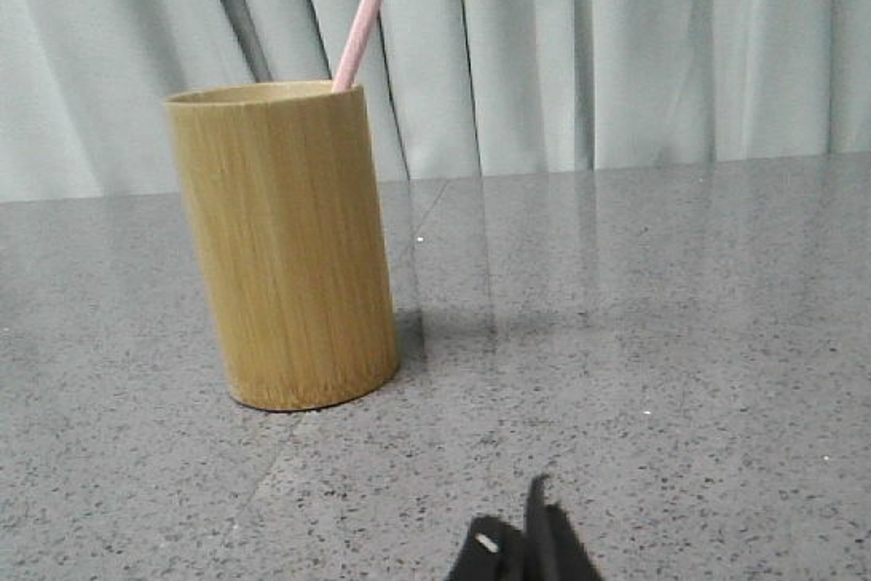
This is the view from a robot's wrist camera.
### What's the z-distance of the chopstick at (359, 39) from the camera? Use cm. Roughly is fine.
31

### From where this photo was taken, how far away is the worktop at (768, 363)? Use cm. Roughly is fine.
36

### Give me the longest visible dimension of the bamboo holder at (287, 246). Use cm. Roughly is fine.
15

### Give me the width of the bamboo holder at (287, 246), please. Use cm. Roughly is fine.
8

